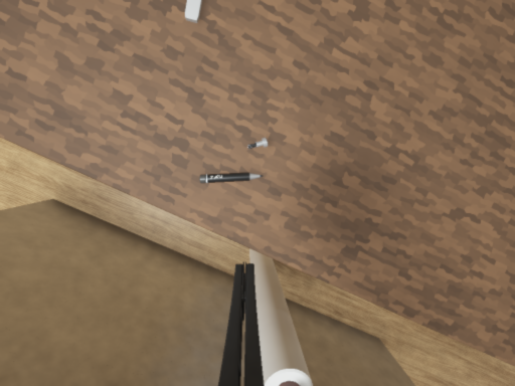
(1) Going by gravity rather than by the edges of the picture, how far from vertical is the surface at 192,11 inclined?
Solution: 88°
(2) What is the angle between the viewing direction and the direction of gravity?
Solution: 9°
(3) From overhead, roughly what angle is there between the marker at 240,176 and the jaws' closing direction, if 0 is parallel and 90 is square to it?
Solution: 2°
